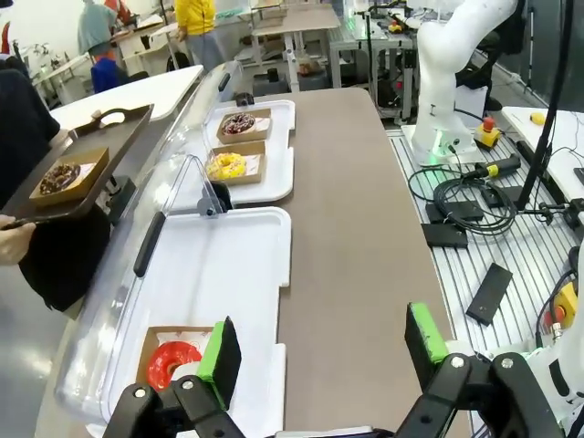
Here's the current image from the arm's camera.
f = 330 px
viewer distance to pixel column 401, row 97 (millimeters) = 2529
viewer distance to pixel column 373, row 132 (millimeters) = 824
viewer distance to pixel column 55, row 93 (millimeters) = 3532
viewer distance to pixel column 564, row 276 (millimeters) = 559
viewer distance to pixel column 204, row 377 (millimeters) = 102
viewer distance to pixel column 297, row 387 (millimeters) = 414
